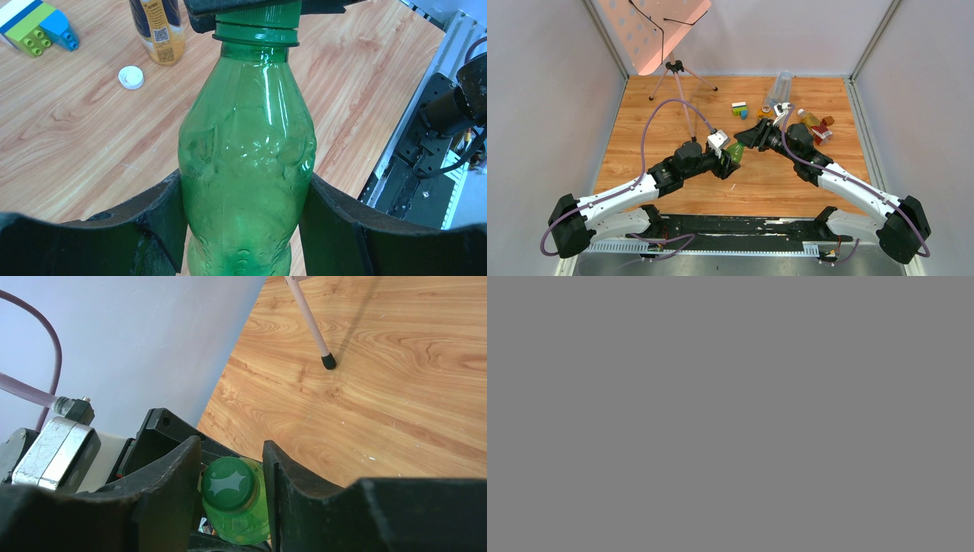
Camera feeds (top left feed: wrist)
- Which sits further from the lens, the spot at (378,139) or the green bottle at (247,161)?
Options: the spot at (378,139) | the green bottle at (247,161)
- the spot at (378,139)
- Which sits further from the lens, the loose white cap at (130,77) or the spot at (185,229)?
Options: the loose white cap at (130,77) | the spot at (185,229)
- the loose white cap at (130,77)
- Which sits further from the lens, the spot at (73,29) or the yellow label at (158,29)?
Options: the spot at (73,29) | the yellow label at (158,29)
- the spot at (73,29)
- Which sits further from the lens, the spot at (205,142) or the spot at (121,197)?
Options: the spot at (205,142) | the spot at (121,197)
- the spot at (121,197)
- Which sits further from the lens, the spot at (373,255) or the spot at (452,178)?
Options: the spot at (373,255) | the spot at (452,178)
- the spot at (452,178)
